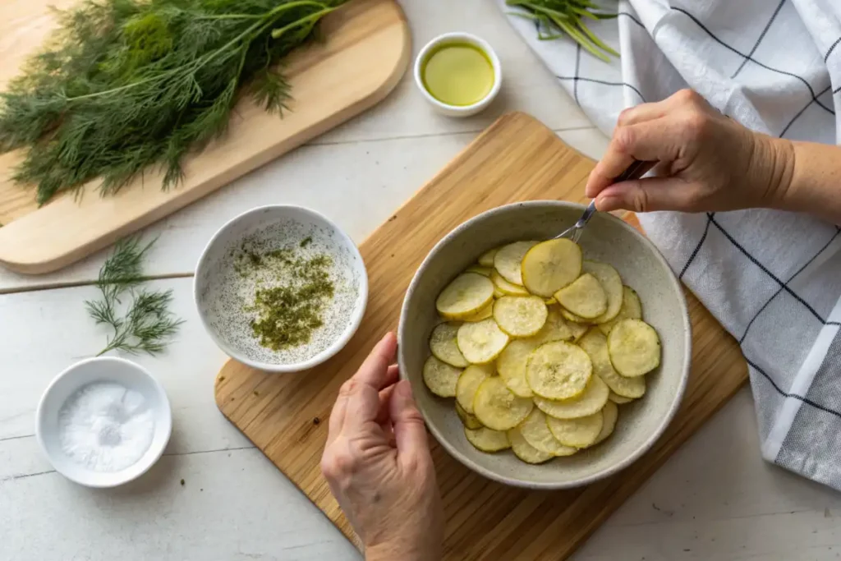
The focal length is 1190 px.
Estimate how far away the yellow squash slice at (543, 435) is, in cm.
84.3
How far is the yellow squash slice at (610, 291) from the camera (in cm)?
87.1
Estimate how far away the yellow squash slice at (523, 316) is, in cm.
84.8
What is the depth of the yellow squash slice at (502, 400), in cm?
83.9
